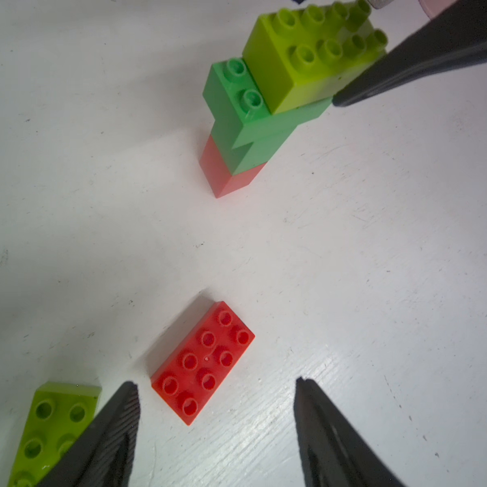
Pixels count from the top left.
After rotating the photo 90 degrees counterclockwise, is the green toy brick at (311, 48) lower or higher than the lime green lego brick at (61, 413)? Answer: Higher
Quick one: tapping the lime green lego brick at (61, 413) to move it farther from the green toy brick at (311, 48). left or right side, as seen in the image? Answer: Right
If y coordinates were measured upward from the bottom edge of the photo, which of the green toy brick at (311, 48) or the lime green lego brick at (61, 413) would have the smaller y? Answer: The lime green lego brick
